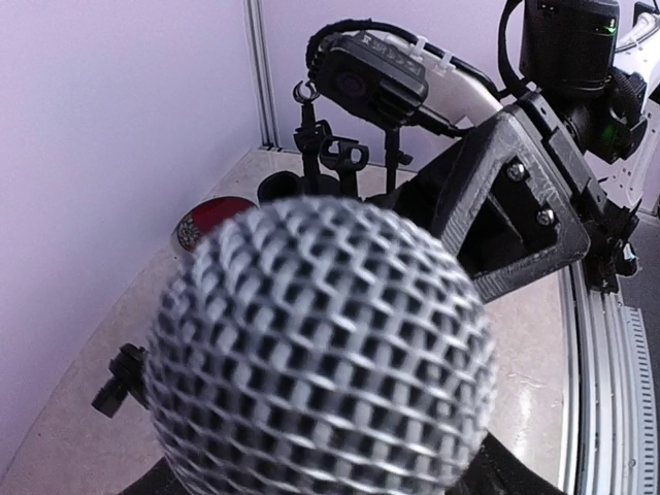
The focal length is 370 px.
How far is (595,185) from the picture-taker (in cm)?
12.7

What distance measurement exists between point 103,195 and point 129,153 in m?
0.082

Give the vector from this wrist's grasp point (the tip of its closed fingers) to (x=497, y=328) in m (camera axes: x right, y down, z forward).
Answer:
(0.241, 0.066, 0.391)

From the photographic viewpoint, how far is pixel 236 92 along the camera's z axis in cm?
74.5

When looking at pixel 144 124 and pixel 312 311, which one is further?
pixel 144 124

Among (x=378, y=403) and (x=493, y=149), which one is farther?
(x=493, y=149)

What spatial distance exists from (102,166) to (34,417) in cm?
40.0

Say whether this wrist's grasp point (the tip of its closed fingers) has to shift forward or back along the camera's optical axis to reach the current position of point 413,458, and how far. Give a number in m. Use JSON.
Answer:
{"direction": "back", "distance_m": 0.043}

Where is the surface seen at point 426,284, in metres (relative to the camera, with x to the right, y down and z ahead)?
(0.016, 0.006, 0.058)

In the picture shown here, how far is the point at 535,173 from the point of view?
4.55 inches

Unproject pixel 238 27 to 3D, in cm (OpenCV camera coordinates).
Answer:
(-20.1, -48.1, 67.8)

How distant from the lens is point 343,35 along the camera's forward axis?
0.475 feet

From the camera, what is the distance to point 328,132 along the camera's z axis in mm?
491

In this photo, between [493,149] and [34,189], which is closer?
[493,149]

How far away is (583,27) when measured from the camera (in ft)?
0.432

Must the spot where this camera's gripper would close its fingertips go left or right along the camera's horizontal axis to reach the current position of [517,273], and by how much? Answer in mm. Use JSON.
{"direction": "right", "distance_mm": 67}

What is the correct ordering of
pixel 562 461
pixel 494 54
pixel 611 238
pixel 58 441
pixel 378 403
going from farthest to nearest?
1. pixel 494 54
2. pixel 611 238
3. pixel 58 441
4. pixel 562 461
5. pixel 378 403

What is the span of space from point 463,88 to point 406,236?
12.8cm

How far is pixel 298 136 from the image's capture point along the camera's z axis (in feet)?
1.587

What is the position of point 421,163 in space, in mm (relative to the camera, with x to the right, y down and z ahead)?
(215, -202, 838)

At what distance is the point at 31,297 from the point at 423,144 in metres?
0.813

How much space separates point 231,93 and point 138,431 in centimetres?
67.0

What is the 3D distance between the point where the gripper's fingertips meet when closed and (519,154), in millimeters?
108

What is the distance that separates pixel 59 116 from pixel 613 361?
86.0 cm

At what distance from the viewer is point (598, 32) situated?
0.429 feet

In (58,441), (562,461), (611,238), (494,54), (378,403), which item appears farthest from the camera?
(494,54)

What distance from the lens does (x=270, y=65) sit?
2.594 feet
